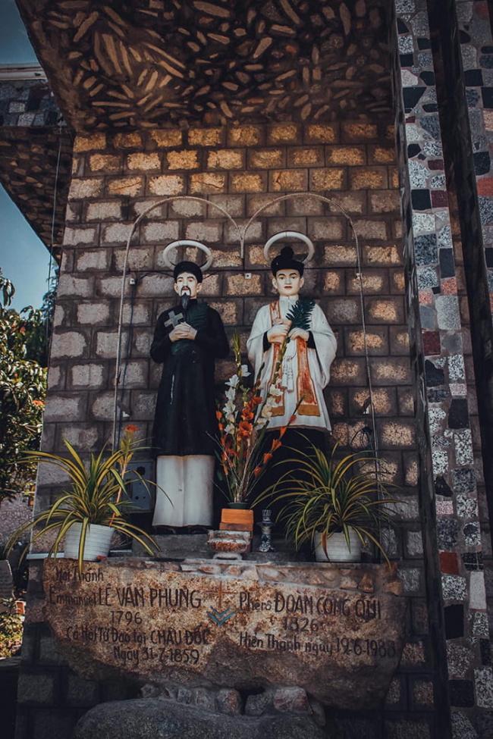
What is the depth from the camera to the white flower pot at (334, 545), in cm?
432.8
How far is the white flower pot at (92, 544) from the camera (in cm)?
437.1
